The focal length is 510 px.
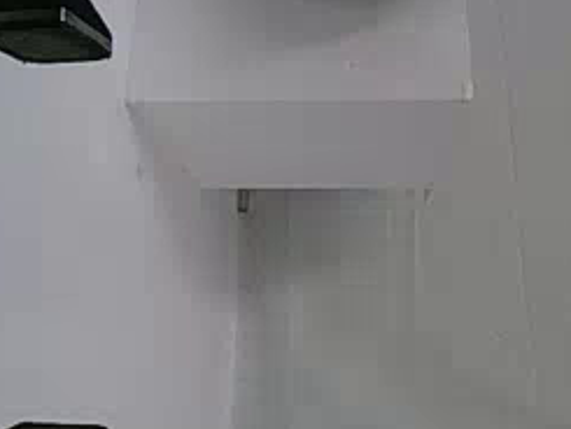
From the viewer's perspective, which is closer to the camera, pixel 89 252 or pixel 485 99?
pixel 89 252

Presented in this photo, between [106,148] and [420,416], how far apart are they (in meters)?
0.787

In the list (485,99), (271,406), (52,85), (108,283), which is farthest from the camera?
(485,99)

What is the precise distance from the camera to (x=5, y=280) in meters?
0.414

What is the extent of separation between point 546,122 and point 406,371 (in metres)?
0.675

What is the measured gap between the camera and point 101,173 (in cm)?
56.5

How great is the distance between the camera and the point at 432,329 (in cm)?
103.2

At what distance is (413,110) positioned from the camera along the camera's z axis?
59.0 centimetres

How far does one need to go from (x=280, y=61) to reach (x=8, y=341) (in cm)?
39.7

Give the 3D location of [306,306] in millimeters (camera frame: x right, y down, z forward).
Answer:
(47, 199, 1082)

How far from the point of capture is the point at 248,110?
0.619 m

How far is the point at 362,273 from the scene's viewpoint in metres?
1.088

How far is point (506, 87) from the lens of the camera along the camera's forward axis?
1.181 meters

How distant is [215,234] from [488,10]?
899 mm

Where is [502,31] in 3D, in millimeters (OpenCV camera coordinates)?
(545, -462, 1228)

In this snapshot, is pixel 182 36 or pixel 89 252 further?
pixel 182 36

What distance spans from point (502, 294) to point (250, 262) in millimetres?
555

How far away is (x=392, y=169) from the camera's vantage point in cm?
75.0

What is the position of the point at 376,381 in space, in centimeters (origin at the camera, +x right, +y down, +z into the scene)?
(18.9, 34.7, 101.6)

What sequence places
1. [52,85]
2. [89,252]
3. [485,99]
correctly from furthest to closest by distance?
1. [485,99]
2. [89,252]
3. [52,85]

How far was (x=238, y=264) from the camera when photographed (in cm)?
112.9

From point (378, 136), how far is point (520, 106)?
2.268 ft
